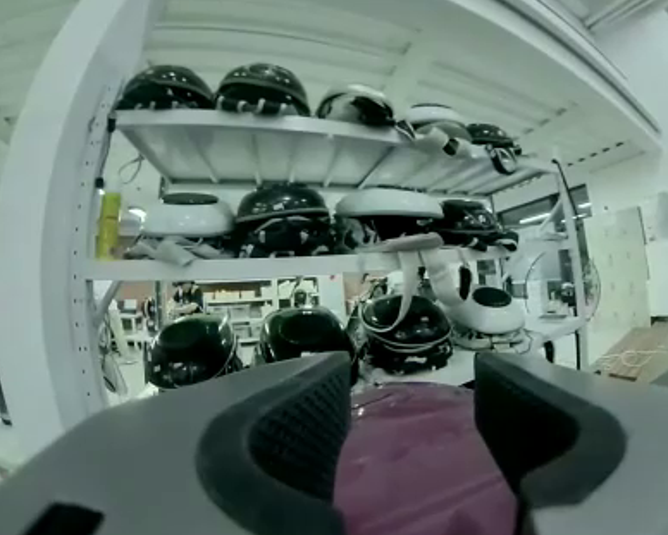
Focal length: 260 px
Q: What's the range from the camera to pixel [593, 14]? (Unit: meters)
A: Roughly 1.572 meters.
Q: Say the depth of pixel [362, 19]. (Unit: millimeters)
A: I'd say 1184 millimeters.
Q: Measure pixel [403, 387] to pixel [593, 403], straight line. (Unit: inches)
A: It comes to 12.7 inches.
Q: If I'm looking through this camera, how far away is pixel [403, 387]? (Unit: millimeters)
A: Estimated at 331 millimeters.
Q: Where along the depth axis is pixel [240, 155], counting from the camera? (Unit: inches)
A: It's roughly 38.2 inches from the lens.
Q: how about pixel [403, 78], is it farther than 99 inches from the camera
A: no
